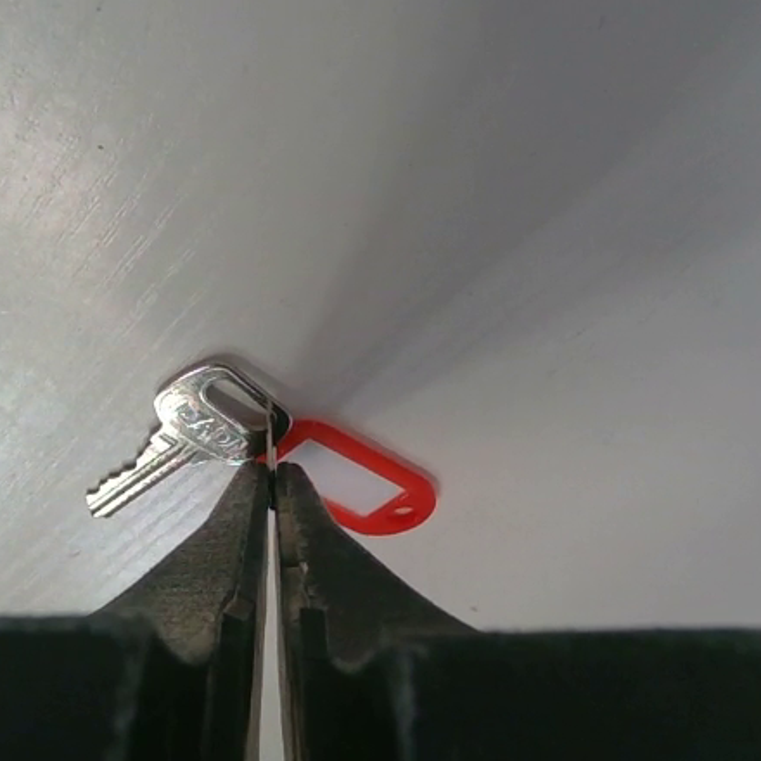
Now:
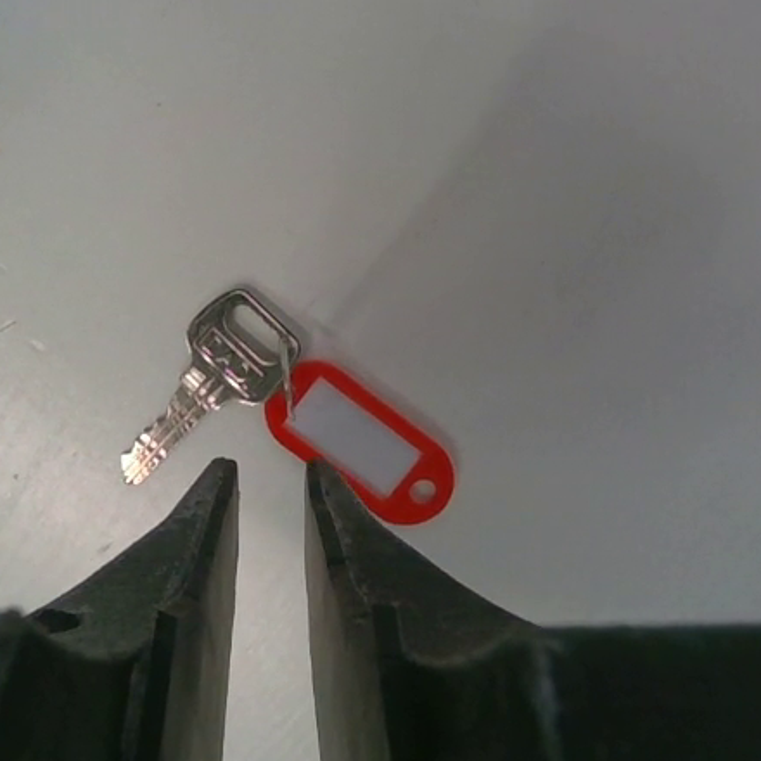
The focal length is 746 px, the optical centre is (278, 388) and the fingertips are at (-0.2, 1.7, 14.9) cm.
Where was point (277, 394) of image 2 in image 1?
[262, 451]
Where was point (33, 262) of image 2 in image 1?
out of view
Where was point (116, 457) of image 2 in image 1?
[81, 496]
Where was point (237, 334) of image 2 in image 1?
[216, 405]
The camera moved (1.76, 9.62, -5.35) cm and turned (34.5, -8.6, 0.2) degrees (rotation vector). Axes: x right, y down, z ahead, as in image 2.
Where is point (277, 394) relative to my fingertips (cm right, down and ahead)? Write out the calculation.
In image 1: (262, 451)
Lens distortion: small
Without the rotation = (262, 451) rotated by (-34.5, 8.6, -0.2) degrees = (392, 1004)
Parallax in y = 1004 - 394 = 610 px
Pixels from centre = 1004 - 388 = 616 px
Depth = (focal length * move down - pixels from centre * move ahead) / parallax = (746 * 9.62 - 616 * (-5.35)) / 610 = (7176.52 - (-3295.6)) / 610 = 10472.12 / 610 = 17.2 cm
Right of the camera = (x - centre x) * depth / focal length = (277 - 278) * 17.2 / 746 = 0.0 cm
Down from the camera = (y - centre y) * depth / focal length = (394 - 388) * 17.2 / 746 = 0.1 cm
Offset = (right, down, depth) - fingertips = (0.0, 0.1, 17.2) - (-0.2, 1.7, 14.9) = (0.2, -1.6, 2.3) cm
Between the fingers? no
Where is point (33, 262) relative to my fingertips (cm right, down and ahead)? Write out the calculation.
In image 1: out of view, so can't triangulate
Depth by eye ≈ 17.1 cm
Right of the camera = (x - centre x) * depth / focal length = (33 - 278) * 17.1 / 746 = -5.6 cm
Down from the camera = (y - centre y) * depth / focal length = (262 - 388) * 17.1 / 746 = -2.9 cm
Offset = (right, down, depth) - fingertips = (-5.6, -2.9, 17.1) - (-0.2, 1.7, 14.9) = (-5.4, -4.6, 2.2) cm
Between the fingers? no
